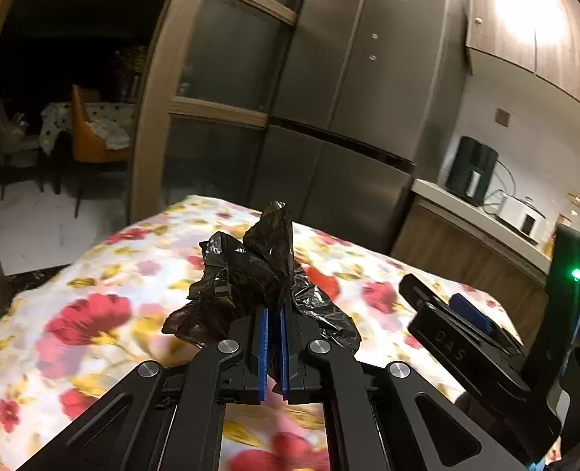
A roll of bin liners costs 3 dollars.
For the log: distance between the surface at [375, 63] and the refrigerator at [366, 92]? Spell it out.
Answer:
One hundred thirty-two millimetres.
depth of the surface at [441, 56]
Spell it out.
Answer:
Six hundred ten millimetres.
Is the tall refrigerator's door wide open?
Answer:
No, it's closed.
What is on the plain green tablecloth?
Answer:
The tablecloth isn't plain green; it has a colourful floral pattern.
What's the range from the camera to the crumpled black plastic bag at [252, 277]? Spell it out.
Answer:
One hundred nineteen millimetres.
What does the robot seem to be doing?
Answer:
Picking up a crumpled black plastic bag
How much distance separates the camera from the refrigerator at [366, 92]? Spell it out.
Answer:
Eight hundred twenty-four millimetres.
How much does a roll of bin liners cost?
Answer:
A roll of bin liners costs 3 dollars.
